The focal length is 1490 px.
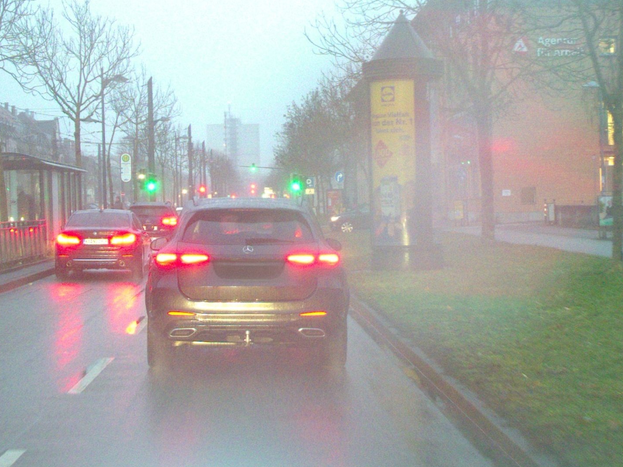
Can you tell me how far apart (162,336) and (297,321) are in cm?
117

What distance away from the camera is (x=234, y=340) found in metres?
12.9

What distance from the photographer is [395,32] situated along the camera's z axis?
3705 centimetres

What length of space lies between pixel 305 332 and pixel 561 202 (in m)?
52.4

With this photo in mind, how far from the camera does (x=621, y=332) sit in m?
15.6

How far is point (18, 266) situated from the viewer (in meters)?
30.6

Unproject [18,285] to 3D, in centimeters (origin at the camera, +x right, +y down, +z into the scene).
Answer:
(-534, 94, 2720)

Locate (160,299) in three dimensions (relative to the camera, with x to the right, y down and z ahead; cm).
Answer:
(-129, 56, 1279)

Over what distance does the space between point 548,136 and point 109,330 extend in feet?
217

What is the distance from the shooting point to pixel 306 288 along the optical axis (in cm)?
1294

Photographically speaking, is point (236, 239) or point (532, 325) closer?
point (236, 239)

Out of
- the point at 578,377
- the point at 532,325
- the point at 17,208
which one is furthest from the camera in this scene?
the point at 17,208

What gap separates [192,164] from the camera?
12863 millimetres

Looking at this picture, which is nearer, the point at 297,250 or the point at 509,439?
the point at 509,439

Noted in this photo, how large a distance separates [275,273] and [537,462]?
492 centimetres

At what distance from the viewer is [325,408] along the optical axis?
1283cm

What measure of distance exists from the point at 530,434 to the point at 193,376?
4.37 metres

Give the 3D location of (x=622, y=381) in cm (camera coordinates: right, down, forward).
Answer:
(238, 113, 1138)

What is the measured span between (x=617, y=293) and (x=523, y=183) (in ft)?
187

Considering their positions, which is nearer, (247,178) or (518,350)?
(247,178)

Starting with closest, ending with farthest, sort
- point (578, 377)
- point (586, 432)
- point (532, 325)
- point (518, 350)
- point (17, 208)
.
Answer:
point (586, 432) → point (578, 377) → point (518, 350) → point (532, 325) → point (17, 208)

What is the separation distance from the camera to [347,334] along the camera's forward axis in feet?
42.4

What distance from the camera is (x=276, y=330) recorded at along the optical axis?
12897 mm
